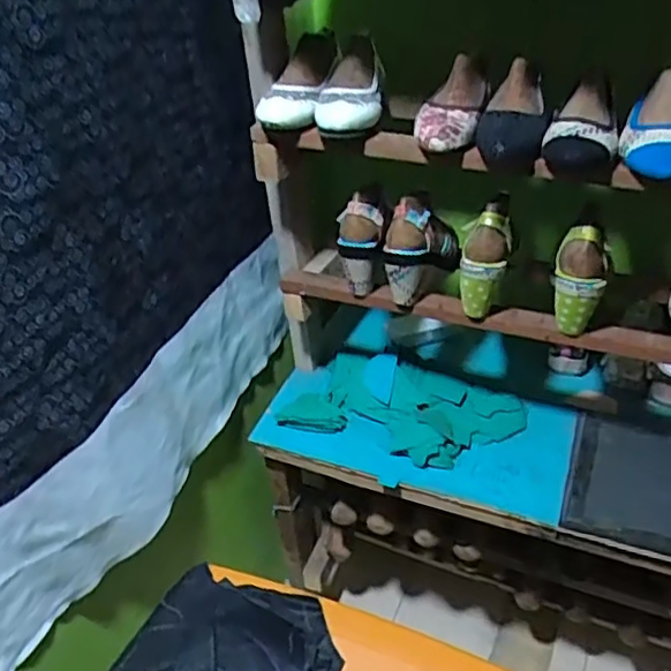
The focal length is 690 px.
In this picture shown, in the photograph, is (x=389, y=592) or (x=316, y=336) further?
(x=389, y=592)

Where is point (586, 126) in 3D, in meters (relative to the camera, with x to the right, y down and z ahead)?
(0.292, -0.244, 0.809)

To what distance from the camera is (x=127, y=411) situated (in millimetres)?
934

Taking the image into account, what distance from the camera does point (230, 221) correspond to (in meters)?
1.075

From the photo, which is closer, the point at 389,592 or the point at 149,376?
the point at 149,376

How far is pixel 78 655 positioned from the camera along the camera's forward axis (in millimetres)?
947

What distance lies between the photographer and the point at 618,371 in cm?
122.7

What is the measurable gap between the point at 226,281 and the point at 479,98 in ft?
1.556

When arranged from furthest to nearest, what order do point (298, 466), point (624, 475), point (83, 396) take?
point (298, 466)
point (624, 475)
point (83, 396)

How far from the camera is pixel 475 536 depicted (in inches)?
47.64

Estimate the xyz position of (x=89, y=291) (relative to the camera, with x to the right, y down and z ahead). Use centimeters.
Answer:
(-29.0, -5.2, 81.9)

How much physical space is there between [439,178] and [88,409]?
1.787ft

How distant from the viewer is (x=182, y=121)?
95.1cm

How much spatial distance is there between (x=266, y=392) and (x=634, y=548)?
0.707 meters

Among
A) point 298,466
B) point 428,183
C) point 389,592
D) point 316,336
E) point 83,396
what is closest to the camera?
point 83,396

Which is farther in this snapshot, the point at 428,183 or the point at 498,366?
the point at 498,366

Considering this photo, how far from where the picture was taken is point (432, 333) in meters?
1.340

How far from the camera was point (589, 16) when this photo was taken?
66.0 centimetres

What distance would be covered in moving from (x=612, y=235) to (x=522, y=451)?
369 mm

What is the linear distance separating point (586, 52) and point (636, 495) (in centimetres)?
64.0

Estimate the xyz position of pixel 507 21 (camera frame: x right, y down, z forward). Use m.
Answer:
(0.181, -0.329, 0.728)

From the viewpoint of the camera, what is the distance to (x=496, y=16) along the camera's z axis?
0.719 metres

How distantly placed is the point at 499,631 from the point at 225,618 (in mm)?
977
